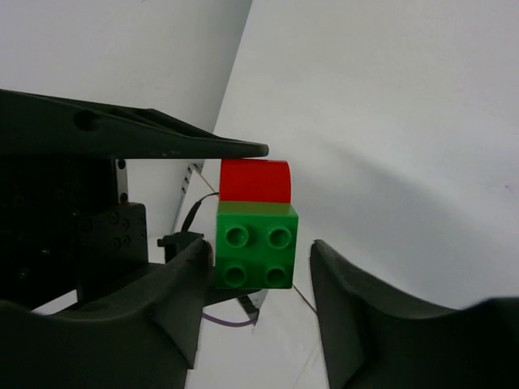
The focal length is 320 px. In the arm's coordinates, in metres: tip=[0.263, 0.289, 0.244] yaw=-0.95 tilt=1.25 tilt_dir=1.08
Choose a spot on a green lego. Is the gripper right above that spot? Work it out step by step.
Green lego: at (256, 232)
Going straight down, the gripper lands at: (478, 247)
Error right in the picture ≈ 0.022 m (measured parallel to the ground, though from here the point appears left of the landing spot)
Error up in the picture ≈ 0.004 m
Picture right, in the arm's axes = (cos(yaw), sin(yaw)) = (cos(-0.95), sin(-0.95)) = (0.582, -0.813)
Picture up, in the arm's axes = (-sin(yaw), cos(yaw)) = (0.813, 0.582)
Move = error right × picture right + error up × picture up = 0.022 × (0.582, -0.813) + 0.004 × (0.813, 0.582) = (0.016, -0.016) m
New position = tip + move = (0.263, 0.289) + (0.016, -0.016) = (0.279, 0.273) m
Distance to move = √(0.016² + (-0.016)²) = 0.023 m
Lined up (within 0.02 m)? 0.023 ≥ 0.02, so no
